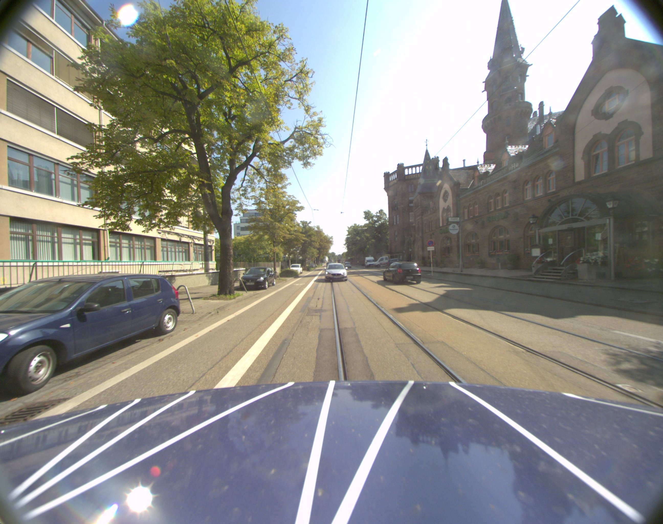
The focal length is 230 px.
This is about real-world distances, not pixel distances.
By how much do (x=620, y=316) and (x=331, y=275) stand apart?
13827mm

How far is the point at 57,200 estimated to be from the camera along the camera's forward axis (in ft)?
50.2

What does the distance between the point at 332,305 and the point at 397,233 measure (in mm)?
50058

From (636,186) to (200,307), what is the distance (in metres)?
20.4

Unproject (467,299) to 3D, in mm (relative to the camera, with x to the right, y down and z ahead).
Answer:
(5420, 1416, 9334)

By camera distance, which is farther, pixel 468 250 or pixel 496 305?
pixel 468 250

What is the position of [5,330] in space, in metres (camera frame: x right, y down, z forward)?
(-4.52, 0.91, 3.22)

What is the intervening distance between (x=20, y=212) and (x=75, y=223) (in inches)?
114

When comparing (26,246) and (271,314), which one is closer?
(271,314)

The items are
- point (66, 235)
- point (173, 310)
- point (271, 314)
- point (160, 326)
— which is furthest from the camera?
point (66, 235)

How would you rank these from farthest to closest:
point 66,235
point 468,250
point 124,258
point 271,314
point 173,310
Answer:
point 468,250 → point 124,258 → point 66,235 → point 271,314 → point 173,310

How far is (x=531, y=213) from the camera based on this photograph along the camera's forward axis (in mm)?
17342

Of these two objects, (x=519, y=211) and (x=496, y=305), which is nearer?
(x=496, y=305)

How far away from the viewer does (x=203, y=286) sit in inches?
637

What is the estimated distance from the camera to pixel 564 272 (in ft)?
40.1

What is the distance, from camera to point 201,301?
10508 mm

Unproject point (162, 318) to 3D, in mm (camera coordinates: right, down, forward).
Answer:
(-4081, 1302, 5590)

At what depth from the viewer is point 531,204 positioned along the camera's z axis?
17.3 m

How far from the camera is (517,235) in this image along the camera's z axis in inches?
737

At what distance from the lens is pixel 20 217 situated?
1346cm

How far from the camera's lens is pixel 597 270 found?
1105 cm

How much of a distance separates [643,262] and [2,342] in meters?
19.0

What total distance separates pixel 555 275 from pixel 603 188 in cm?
511
